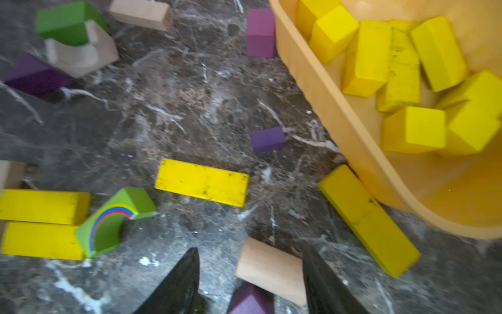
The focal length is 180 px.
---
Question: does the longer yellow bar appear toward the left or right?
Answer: left

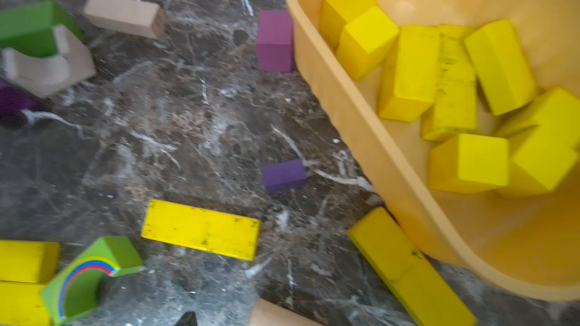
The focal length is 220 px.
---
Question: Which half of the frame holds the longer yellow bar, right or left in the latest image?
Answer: left

